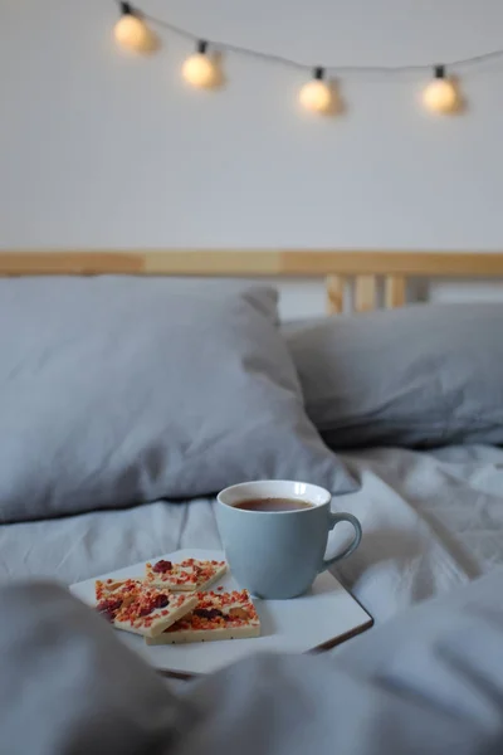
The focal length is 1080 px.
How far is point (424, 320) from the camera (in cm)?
136.7
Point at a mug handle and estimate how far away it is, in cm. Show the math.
Location: (351, 545)
Edge pixels: (323, 570), (351, 514)
Span in the image = √((351 − 323)² + (570 − 514)²) = 63 px
Real span ≈ 4.6 cm
Distance from the camera = focal length × real span ÷ span in the image = 1080 × 4.6 ÷ 63 = 78.9 cm
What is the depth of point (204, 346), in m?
1.108
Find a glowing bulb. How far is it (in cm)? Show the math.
Location: (440, 93)
Edge pixels: (438, 66), (443, 113)
Span in the image = √((443 − 438)² + (113 − 66)²) = 47 px
Real span ≈ 7.5 cm
Distance from the camera = focal length × real span ÷ span in the image = 1080 × 7.5 ÷ 47 = 172.3 cm
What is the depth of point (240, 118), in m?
1.672
